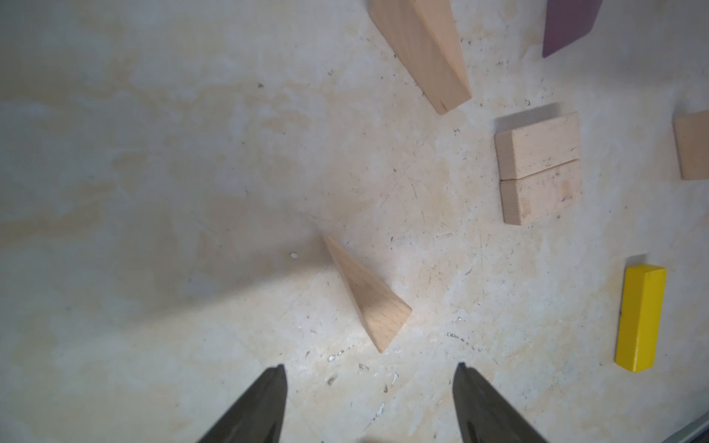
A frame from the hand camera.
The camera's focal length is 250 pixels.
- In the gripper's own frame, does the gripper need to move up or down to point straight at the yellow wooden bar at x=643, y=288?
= down
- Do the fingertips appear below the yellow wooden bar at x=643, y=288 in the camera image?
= yes
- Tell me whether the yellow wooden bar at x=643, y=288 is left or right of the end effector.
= right
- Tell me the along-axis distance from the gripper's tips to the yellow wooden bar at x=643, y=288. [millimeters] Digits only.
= 107
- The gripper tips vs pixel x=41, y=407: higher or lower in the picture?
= higher
